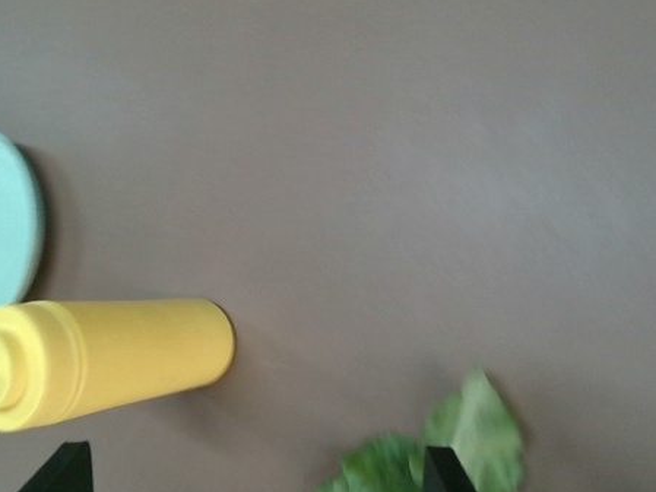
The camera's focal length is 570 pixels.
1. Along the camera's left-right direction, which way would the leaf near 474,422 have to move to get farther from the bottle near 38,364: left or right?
right
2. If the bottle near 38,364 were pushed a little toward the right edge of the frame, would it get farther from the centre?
no
